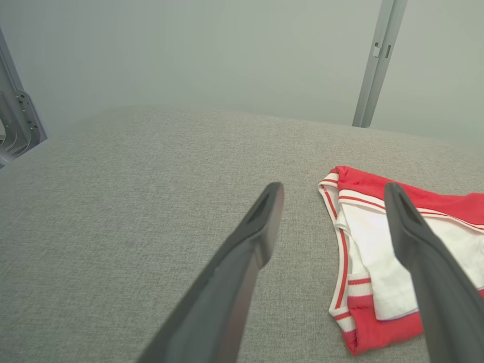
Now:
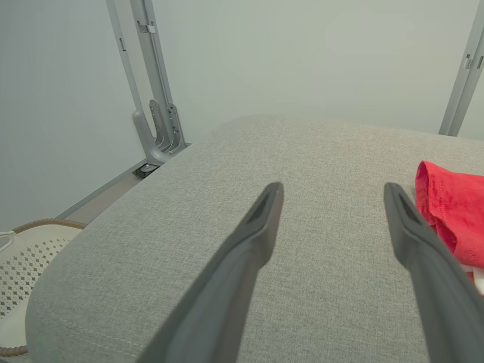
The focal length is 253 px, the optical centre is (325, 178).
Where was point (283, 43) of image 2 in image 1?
[169, 16]
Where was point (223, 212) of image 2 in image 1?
[46, 258]
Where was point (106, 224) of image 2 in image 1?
out of view
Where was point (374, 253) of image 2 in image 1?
[263, 289]
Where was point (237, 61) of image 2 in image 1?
[109, 36]
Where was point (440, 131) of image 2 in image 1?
[354, 120]
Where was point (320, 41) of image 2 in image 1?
[216, 17]
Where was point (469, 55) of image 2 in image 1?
[377, 44]
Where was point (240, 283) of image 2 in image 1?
on the gripper
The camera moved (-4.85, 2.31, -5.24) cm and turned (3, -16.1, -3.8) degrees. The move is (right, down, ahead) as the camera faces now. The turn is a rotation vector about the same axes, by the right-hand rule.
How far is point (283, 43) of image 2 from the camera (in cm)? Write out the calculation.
Same point in image 1: (169, 16)
Lens distortion: too large to triangulate
Estimated depth ~ 78.1 cm
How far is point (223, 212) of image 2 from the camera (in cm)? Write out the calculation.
Same point in image 1: (46, 258)
Lens distortion: too large to triangulate
Estimated depth ~ 29.5 cm
